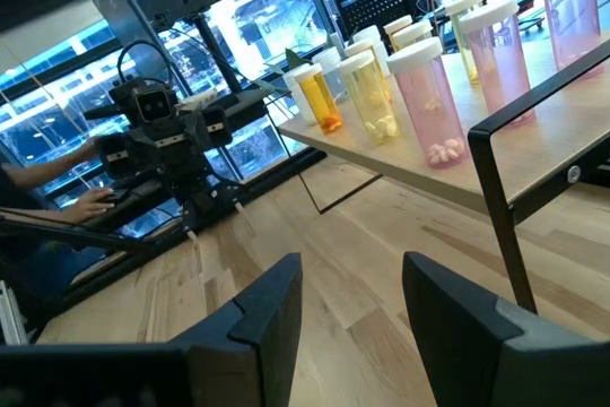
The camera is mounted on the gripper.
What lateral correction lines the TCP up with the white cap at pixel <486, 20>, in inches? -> Right by 3.2 in.
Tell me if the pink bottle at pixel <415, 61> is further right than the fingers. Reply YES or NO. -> YES.
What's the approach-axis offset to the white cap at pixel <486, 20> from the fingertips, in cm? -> 13.5 cm.
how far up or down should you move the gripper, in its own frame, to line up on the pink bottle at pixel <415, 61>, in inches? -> Up by 2.3 in.
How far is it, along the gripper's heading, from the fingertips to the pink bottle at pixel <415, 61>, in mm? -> 111 mm.
